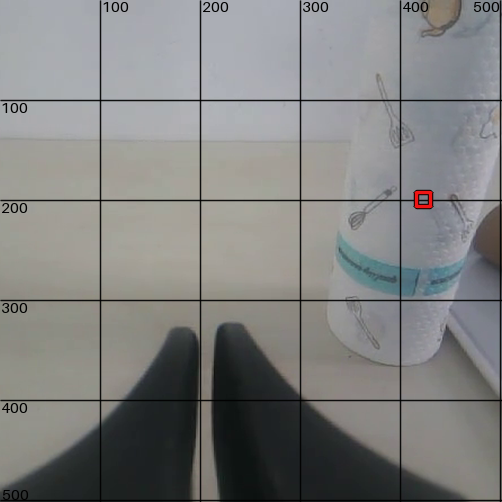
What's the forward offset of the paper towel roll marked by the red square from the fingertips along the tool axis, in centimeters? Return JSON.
{"result_cm": 19.0}

